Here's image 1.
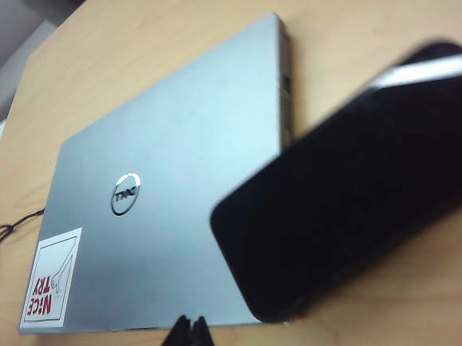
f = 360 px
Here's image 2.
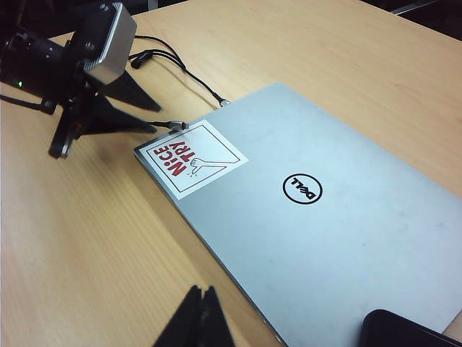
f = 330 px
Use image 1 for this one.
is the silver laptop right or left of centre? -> left
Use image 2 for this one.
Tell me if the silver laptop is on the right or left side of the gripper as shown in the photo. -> right
